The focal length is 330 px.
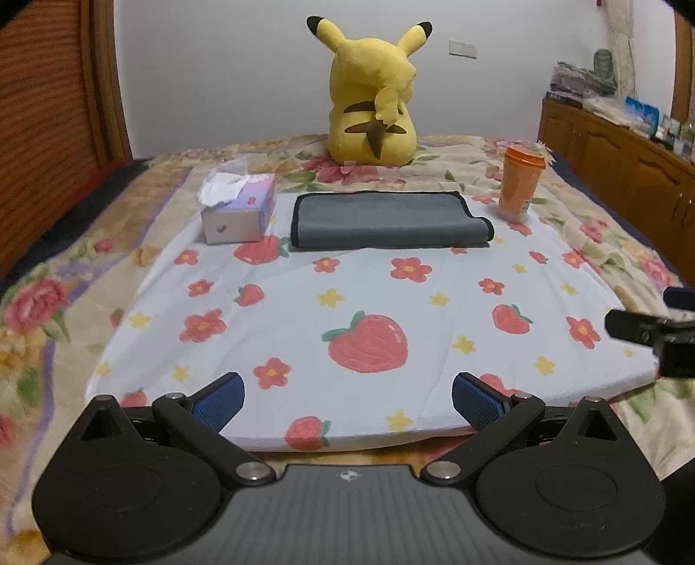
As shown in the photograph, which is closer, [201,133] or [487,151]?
[487,151]

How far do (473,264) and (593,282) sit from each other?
8.36 inches

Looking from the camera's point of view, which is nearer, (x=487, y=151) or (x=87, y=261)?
(x=87, y=261)

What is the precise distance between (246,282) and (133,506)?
0.36 m

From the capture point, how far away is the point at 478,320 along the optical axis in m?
0.34

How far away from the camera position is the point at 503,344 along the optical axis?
0.31 meters

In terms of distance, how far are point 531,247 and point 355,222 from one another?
0.29 meters

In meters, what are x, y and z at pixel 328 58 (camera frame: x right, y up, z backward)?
(-0.123, 1.279, -1.352)

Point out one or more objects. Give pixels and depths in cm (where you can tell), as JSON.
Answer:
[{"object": "yellow Pikachu plush", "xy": [374, 100], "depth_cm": 69.1}, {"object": "tissue box", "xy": [239, 213], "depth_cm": 43.2}, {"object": "white strawberry-print cloth", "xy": [369, 300], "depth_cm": 36.6}, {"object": "floral bedspread", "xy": [52, 313]}, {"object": "wooden cabinet", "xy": [617, 152]}, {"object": "orange lidded cup", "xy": [519, 183], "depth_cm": 49.5}]

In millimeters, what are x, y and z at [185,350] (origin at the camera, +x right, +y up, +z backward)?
(-170, -51, -298)

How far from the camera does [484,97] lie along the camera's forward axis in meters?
1.52

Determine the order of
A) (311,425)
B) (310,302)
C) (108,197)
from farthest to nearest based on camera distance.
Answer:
(108,197), (310,302), (311,425)

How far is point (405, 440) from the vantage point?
0.24 metres

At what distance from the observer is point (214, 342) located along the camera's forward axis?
30.8cm

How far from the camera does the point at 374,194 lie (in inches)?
22.90

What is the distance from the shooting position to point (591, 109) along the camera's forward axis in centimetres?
112.7

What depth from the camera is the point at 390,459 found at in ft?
0.78

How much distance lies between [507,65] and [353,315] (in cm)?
197.2
